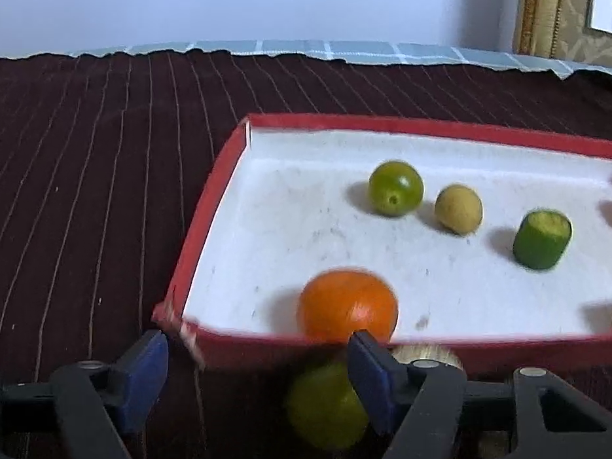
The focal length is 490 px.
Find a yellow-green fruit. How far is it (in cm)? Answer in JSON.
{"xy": [326, 406], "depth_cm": 16.0}
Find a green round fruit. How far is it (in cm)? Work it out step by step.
Position in the image: (396, 188)
Opposite edges: (395, 160), (395, 217)
Apparent span = 217 - 160 = 57 px
Actual span ≈ 3.4 cm
Distance = focal length · actual span / apparent span = 490 · 3.4 / 57 = 29.2 cm
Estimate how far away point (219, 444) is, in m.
0.18
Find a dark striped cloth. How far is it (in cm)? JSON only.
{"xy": [2, 207], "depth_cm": 31.2}
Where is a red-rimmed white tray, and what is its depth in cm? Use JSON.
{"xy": [198, 239], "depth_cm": 23.3}
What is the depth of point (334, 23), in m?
0.83
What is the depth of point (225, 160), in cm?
28.9
